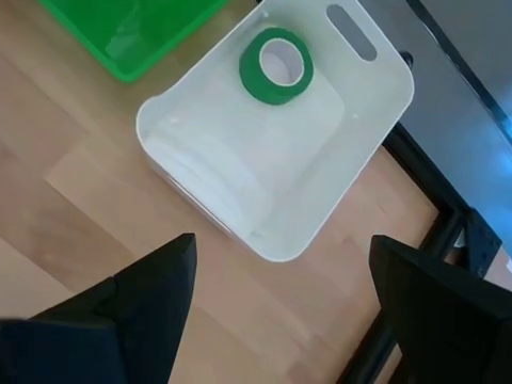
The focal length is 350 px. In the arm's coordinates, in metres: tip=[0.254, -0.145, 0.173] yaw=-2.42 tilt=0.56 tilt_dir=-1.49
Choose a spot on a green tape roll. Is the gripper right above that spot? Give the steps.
Green tape roll: pixel (275, 60)
Going straight down, the gripper lands at: (186, 230)
Offset right in the picture ≈ 0.070 m
Offset up in the picture ≈ 0.146 m
Picture right, in the arm's axes = (cos(yaw), sin(yaw)) = (cos(-2.42), sin(-2.42)) = (-0.751, -0.661)
Picture up, in the arm's axes = (-sin(yaw), cos(yaw)) = (0.661, -0.751)
Move = offset right * picture right + offset up * picture up = 0.070 * (-0.751, -0.661) + 0.146 * (0.661, -0.751) = (0.044, -0.156) m
Goal = tip + move = (0.254, -0.145) + (0.044, -0.156) = (0.298, -0.301) m
Distance to move = sqrt(0.044^2 + (-0.156)^2) = 0.162 m
Lined up (within 0.02 m)? 0.162 >= 0.02, so no
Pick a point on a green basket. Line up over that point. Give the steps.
Green basket: pixel (129, 31)
Going straight down, the gripper lands at: (186, 230)
Offset right in the picture ≈ -0.050 m
Offset up in the picture ≈ 0.156 m
Picture right, in the arm's axes = (cos(yaw), sin(yaw)) = (cos(-2.42), sin(-2.42)) = (-0.751, -0.661)
Picture up, in the arm's axes = (-sin(yaw), cos(yaw)) = (0.661, -0.751)
Move = offset right * picture right + offset up * picture up = -0.050 * (-0.751, -0.661) + 0.156 * (0.661, -0.751) = (0.141, -0.084) m
Goal = tip + move = (0.254, -0.145) + (0.141, -0.084) = (0.395, -0.229) m
Distance to move = sqrt(0.141^2 + (-0.084)^2) = 0.164 m
Lined up to begin with (within 0.02 m)? 0.164 >= 0.02, so no
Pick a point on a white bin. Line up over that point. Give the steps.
White bin: pixel (264, 161)
Going straight down, the gripper lands at: (186, 230)
Offset right in the picture ≈ 0.068 m
Offset up in the picture ≈ 0.060 m
Picture right, in the arm's axes = (cos(yaw), sin(yaw)) = (cos(-2.42), sin(-2.42)) = (-0.751, -0.661)
Picture up, in the arm's axes = (-sin(yaw), cos(yaw)) = (0.661, -0.751)
Move = offset right * picture right + offset up * picture up = 0.068 * (-0.751, -0.661) + 0.060 * (0.661, -0.751) = (-0.011, -0.090) m
Goal = tip + move = (0.254, -0.145) + (-0.011, -0.090) = (0.243, -0.235) m
Distance to move = sqrt((-0.011)^2 + (-0.090)^2) = 0.091 m
Lined up to begin with (within 0.02 m)? 0.091 >= 0.02, so no
